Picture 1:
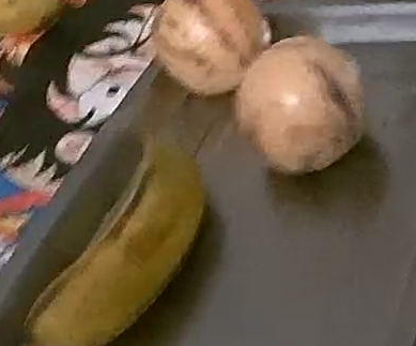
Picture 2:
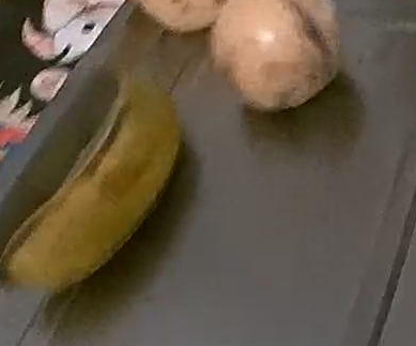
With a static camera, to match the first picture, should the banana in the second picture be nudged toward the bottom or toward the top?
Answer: Toward the bottom.
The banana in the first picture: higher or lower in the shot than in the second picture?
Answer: Lower.
